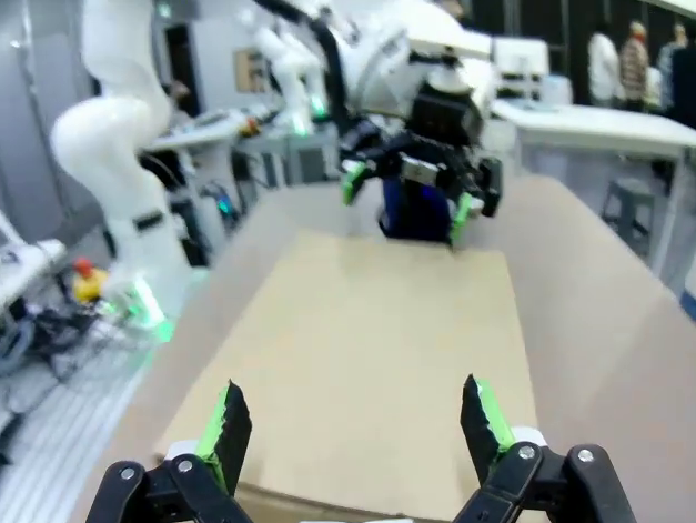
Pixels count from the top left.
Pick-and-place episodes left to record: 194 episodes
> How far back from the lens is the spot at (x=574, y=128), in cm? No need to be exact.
Approximately 127 cm.
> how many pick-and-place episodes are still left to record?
There are 194 episodes left to record.
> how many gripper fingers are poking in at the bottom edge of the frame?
Two
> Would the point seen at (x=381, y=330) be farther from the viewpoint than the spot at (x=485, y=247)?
No
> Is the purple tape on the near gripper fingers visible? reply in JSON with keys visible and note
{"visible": false, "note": "the tape on the near gripper fingers is bright green, not purple"}
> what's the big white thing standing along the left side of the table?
A white robot arm
